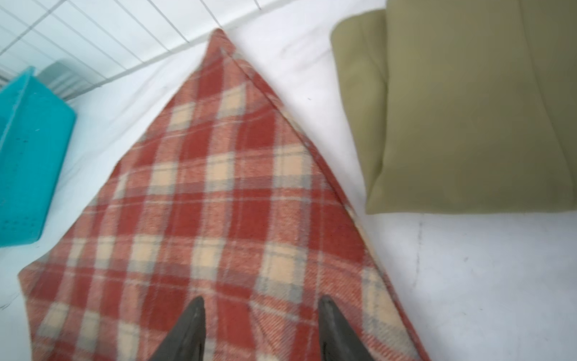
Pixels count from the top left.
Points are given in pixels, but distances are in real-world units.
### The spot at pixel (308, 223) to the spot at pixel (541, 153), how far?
Approx. 16.0 cm.

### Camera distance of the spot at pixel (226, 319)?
Approx. 23.5 cm.

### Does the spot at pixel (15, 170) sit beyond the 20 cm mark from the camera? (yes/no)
Yes.

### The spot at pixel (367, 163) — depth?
Approx. 20.4 cm.

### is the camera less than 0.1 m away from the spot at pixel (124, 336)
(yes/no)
No.

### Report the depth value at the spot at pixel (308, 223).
Approx. 23.2 cm.

